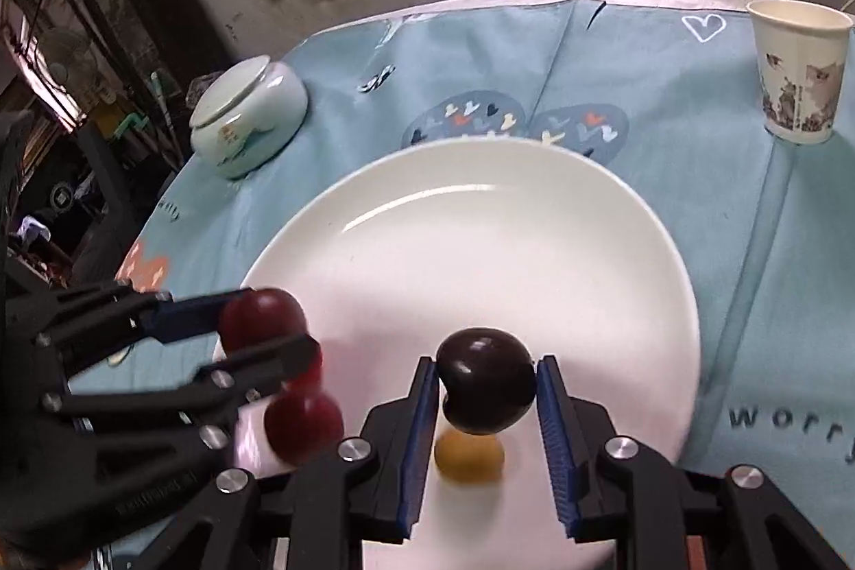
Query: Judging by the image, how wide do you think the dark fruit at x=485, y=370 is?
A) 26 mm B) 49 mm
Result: A)
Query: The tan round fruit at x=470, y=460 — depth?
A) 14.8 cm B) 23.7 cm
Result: A)
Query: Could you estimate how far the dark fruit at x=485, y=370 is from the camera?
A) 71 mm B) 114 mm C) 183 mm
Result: B)
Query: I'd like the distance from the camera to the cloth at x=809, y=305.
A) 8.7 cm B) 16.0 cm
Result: B)
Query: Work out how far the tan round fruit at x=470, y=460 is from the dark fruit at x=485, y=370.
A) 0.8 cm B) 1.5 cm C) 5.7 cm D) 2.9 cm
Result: C)
